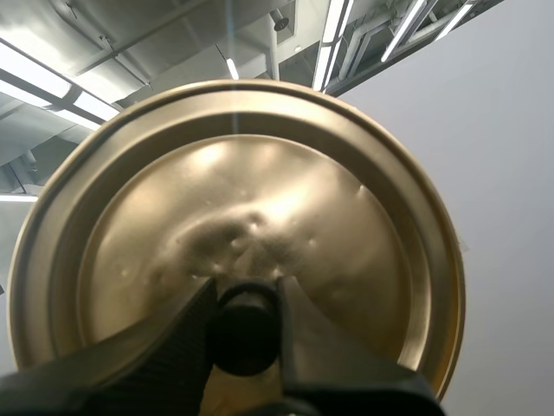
Input: Compare the depth of the lid located at [260, 199] and the point at [30, 87]. Which is farther?
Output: point at [30, 87]
Input: Range to the point at [283, 136] in cm? No need to be exact.
Output: 14
Input: i need the depth for the point at [86, 29]
I need it in cm. No need to be exact.
Output: 155
Input: Of the point at [222, 107] and the point at [483, 67], which lies nearer to the camera?
Output: point at [222, 107]
Input: Find the depth of the point at [413, 296]. I need it in cm. No need to be exact.
Output: 14
Input: The point at [351, 156] — depth in cm? No need to be exact.
Output: 14
